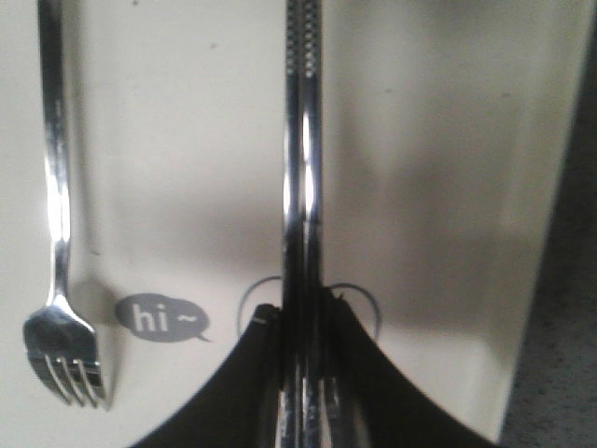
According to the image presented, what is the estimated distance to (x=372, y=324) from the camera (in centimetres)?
15.3

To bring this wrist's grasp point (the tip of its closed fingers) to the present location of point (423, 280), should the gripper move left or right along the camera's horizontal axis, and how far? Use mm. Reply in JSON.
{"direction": "right", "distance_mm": 38}

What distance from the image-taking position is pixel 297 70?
0.335 feet

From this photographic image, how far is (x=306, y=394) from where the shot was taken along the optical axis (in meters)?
0.106

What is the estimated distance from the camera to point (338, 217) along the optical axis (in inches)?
5.69

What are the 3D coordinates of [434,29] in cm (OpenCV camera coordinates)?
(3.8, -5.1, 12.8)

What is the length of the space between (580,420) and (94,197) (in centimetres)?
18.0

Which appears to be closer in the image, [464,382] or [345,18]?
[345,18]

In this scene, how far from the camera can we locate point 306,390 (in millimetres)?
106

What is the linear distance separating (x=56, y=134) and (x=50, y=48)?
25 mm

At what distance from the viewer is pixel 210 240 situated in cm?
14.9

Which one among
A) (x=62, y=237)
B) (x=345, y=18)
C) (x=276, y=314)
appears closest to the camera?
(x=276, y=314)

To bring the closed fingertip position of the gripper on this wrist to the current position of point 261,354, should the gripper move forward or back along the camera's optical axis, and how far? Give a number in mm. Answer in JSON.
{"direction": "back", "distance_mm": 28}

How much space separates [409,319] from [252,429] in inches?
3.83

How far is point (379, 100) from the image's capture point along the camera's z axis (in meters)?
0.134

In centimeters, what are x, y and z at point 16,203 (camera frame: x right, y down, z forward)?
(-9.0, -0.3, 15.0)

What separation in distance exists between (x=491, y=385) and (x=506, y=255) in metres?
0.047

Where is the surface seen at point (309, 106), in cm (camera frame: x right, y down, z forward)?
(0.3, -2.4, 10.4)

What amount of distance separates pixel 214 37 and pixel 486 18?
0.076 m

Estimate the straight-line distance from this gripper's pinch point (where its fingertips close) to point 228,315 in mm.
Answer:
47

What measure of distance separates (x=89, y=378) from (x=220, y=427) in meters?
0.109

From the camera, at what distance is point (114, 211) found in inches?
5.87

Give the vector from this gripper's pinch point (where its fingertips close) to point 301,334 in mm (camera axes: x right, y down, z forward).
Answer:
(-2, -3, -7)

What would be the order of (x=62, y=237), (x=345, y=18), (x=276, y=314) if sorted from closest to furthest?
(x=276, y=314) < (x=345, y=18) < (x=62, y=237)

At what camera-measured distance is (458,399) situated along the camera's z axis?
158 mm

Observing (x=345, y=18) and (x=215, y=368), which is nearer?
(x=345, y=18)

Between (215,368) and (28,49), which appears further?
(215,368)
